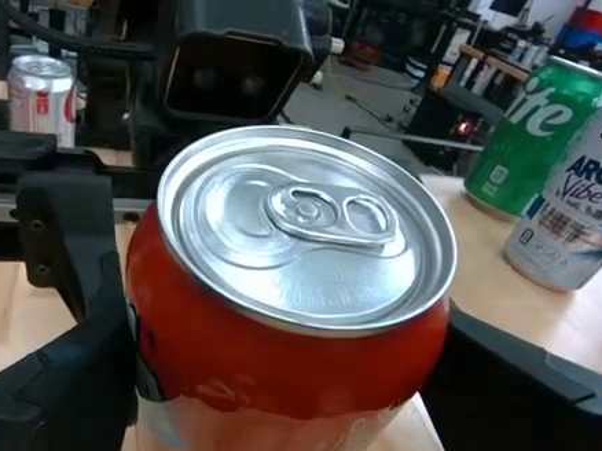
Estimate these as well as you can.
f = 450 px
<question>Should a rope on the Diet Coke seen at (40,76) be pulled leftwards to centre it in the frame? Answer in JSON.</question>
<answer>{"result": "no"}</answer>
<question>If the Diet Coke must end up exactly halfway across the photo, which way does it travel, left or right? Answer in JSON.</question>
<answer>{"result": "right"}</answer>
